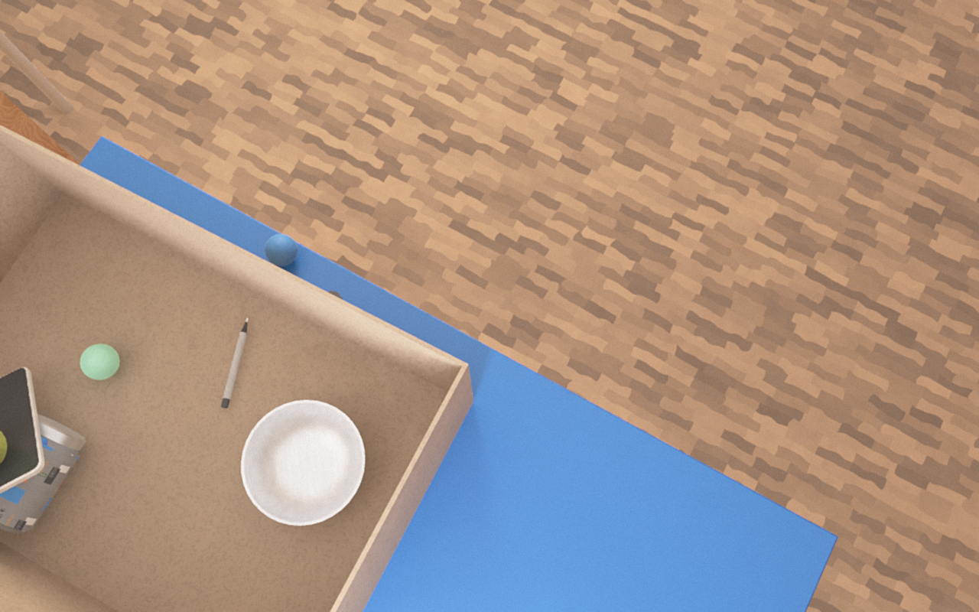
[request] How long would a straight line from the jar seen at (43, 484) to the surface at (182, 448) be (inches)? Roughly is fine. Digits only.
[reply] 6
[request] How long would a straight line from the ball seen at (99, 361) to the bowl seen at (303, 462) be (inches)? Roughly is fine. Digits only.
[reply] 10
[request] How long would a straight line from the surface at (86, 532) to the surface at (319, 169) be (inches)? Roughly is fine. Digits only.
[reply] 48
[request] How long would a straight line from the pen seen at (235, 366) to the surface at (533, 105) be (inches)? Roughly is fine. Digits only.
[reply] 50
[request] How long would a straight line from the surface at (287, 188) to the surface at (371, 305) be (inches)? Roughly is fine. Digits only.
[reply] 42
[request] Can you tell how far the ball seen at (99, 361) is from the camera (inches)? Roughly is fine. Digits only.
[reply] 39
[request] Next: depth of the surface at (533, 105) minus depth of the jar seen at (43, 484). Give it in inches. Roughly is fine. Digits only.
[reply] 45
